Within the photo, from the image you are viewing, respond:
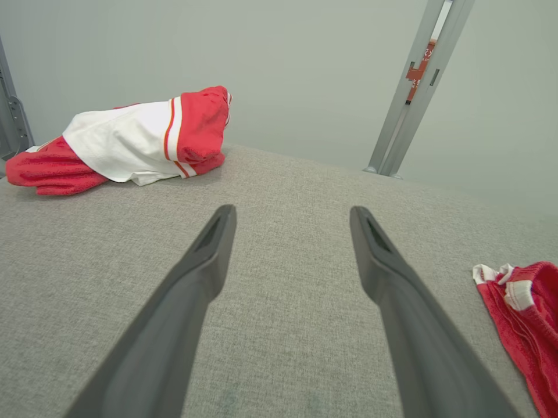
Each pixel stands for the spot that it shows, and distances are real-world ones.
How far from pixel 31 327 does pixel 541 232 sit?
1.758 ft

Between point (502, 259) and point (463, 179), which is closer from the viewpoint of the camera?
point (502, 259)

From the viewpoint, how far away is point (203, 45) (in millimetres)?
617

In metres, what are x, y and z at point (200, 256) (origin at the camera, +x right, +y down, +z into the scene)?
(-0.023, 0.014, 0.083)

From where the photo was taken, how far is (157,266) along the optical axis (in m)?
0.225

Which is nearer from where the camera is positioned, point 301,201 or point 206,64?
point 301,201

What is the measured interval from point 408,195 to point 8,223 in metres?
0.435

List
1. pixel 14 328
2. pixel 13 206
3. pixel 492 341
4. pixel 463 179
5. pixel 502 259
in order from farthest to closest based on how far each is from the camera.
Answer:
pixel 463 179 > pixel 502 259 > pixel 13 206 > pixel 492 341 > pixel 14 328

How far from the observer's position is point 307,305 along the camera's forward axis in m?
0.215

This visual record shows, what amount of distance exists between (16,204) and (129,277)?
15.5 cm

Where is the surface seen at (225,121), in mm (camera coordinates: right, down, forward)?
(-67, -110, 353)

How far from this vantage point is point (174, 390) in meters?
0.062

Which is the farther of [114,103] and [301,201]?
[114,103]

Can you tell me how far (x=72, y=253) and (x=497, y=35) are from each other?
770 mm

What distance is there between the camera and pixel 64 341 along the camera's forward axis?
0.174 metres

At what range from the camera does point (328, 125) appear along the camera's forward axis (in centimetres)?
68.9

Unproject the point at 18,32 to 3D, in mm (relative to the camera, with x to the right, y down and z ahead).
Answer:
(-622, -421, 642)

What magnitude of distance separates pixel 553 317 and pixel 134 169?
1.288ft

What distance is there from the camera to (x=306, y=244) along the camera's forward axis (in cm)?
26.5

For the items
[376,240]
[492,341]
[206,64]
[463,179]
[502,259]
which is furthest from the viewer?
[463,179]

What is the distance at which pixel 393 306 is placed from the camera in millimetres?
71

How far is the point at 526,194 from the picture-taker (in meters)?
0.714

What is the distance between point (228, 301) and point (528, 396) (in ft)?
0.703
